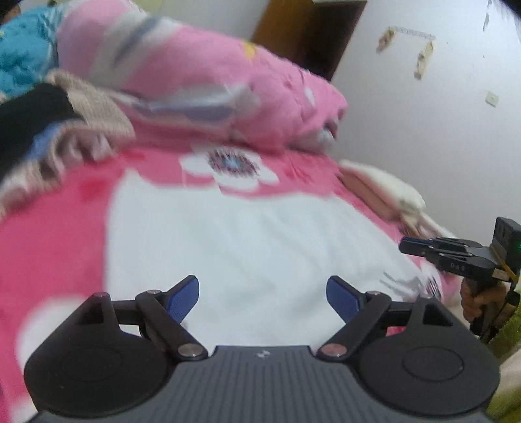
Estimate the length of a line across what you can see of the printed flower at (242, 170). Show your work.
True size ≈ 23.5 cm
Opposite edges: (184, 155), (278, 179)
Size in the image = √((278 − 184)² + (179 − 155)²) = 97 px
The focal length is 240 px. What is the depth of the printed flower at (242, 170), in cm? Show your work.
Depth = focal length × true size / size in the image = 240 × 23.5 / 97 = 58.1 cm
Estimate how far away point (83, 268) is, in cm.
19.0
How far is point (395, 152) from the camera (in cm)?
153.1
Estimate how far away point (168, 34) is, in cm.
36.7
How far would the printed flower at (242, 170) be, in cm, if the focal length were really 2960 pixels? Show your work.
Depth = focal length × true size / size in the image = 2960 × 23.5 / 97 = 717.1 cm
